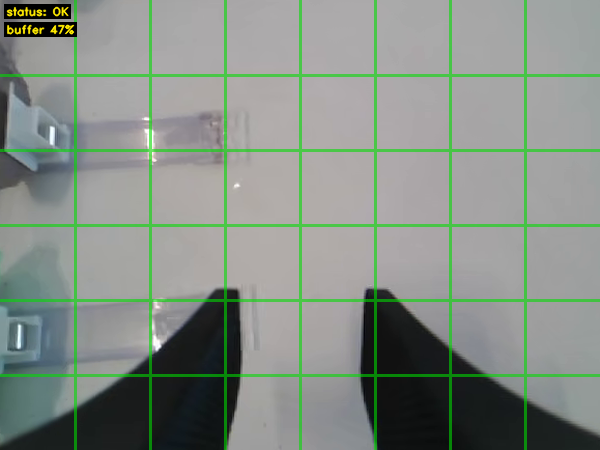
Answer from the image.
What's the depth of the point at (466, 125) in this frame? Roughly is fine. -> Close to 35 cm.
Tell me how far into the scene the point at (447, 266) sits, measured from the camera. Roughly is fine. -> About 32 cm from the camera.
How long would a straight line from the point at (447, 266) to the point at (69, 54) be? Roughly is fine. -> It's about 30 cm.
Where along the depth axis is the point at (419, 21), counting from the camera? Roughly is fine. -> Close to 38 cm.
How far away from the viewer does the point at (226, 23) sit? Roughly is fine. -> Somewhere near 37 cm.
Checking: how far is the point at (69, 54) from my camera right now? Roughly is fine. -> Its depth is about 36 cm.
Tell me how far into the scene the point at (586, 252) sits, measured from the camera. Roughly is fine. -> Its depth is about 33 cm.
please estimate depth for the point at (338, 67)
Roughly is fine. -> I'd estimate 36 cm.
